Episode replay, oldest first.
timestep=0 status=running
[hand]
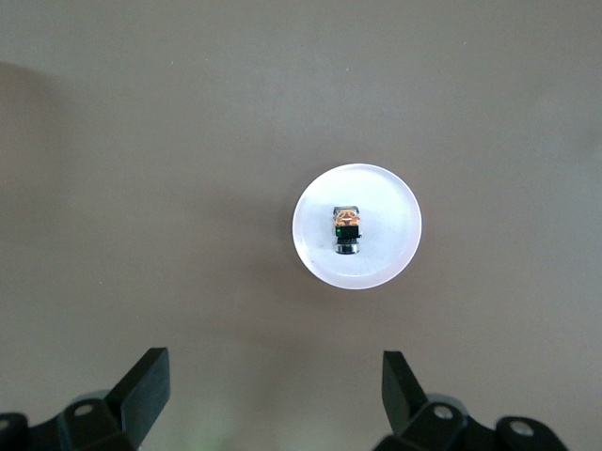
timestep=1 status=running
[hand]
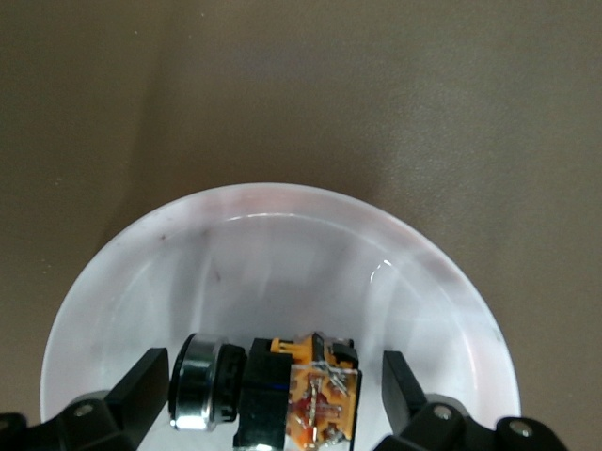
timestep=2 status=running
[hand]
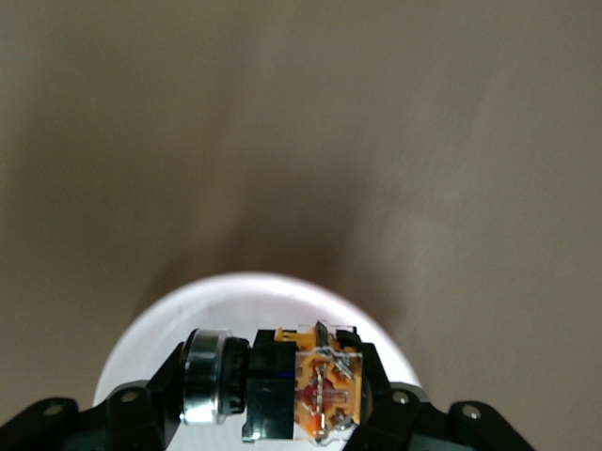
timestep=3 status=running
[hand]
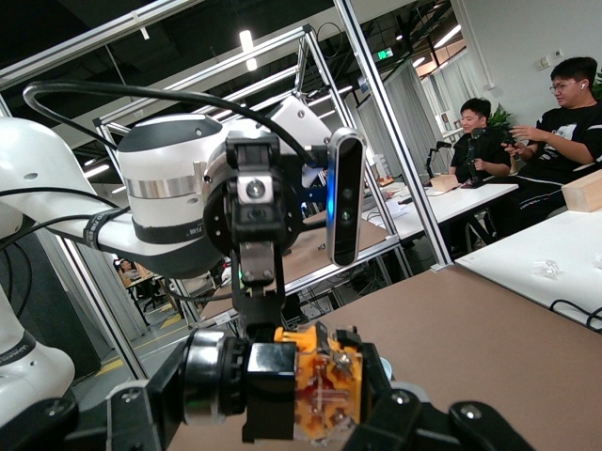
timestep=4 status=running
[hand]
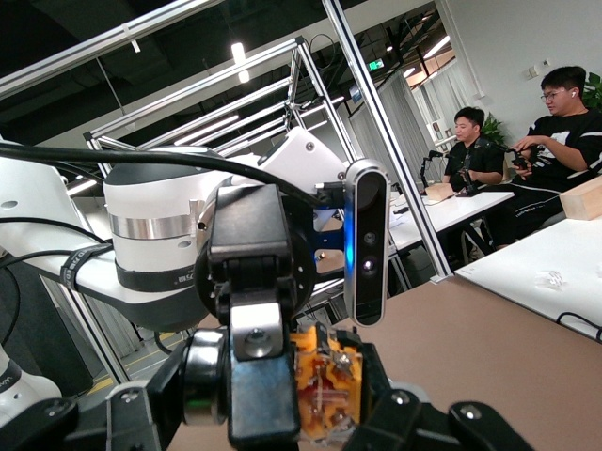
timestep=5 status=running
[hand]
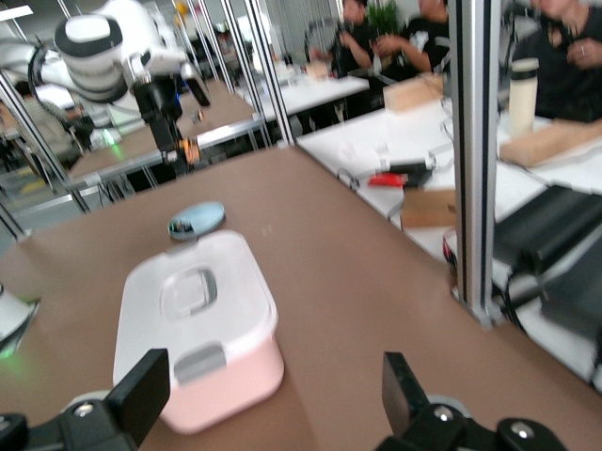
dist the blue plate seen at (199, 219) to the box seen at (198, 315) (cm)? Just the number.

64.9

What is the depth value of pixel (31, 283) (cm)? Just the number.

109.1

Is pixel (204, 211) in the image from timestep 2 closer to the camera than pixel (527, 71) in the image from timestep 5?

Yes

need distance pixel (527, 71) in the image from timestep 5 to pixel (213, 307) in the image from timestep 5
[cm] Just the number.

111.8

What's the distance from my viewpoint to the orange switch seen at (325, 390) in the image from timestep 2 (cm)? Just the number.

12.6

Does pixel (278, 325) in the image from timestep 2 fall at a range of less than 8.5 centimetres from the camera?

No

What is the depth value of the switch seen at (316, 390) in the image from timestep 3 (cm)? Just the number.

12.6

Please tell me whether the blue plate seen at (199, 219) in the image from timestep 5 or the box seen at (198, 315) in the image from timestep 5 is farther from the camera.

blue plate

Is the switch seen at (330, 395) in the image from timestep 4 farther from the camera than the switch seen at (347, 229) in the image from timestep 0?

No

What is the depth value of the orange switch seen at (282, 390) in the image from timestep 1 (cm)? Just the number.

12.6

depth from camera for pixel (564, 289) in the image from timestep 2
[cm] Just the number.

19.0

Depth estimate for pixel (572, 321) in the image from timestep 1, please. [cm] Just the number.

14.6

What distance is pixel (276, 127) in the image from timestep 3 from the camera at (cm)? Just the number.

23.3

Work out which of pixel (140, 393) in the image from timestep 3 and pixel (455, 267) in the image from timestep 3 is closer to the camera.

pixel (140, 393) in the image from timestep 3

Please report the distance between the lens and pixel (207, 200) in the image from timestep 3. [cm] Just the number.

23.8

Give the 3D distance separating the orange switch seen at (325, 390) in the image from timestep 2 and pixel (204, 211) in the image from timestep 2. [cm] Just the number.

12.3

